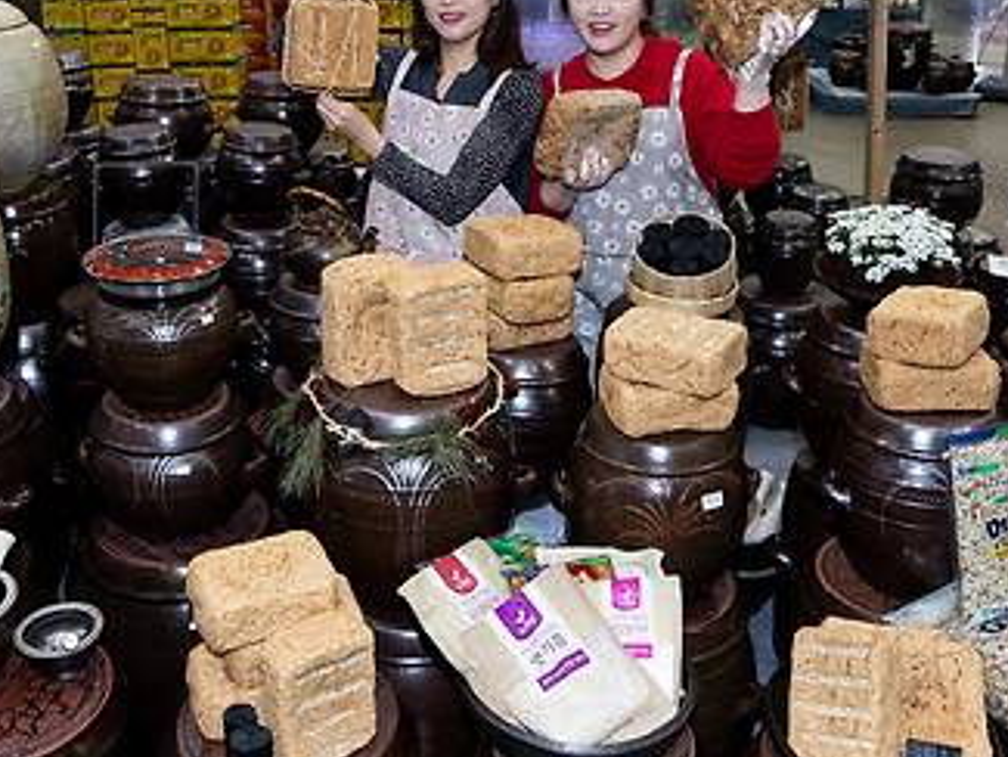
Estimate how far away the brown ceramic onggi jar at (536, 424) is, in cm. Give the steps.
Opposite edges: (517, 348), (545, 492)
True size ≈ 30.3 cm
Apparent size = √((545 - 517)² + (492 - 348)²) = 147 px
Focal length ≈ 1260 px
Depth = focal length · true size / apparent size = 1260 · 30.3 / 147 = 259.7 cm
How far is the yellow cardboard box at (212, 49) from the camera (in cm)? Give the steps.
Opposite edges: (169, 48), (246, 45)
True size ≈ 37.0 cm
Apparent size = √((246 - 169)² + (48 - 45)²) = 77 px
Depth = focal length · true size / apparent size = 1260 · 37.0 / 77 = 605.5 cm
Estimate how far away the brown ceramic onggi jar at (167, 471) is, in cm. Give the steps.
Opposite edges: (78, 460), (257, 460)
True size ≈ 33.2 cm
Apparent size = 257 - 78 = 179 px
Depth = focal length · true size / apparent size = 1260 · 33.2 / 179 = 233.7 cm
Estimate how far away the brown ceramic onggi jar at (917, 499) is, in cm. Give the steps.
Opposite edges: (907, 414), (907, 602)
True size ≈ 34.1 cm
Apparent size = 602 - 414 = 188 px
Depth = focal length · true size / apparent size = 1260 · 34.1 / 188 = 228.5 cm
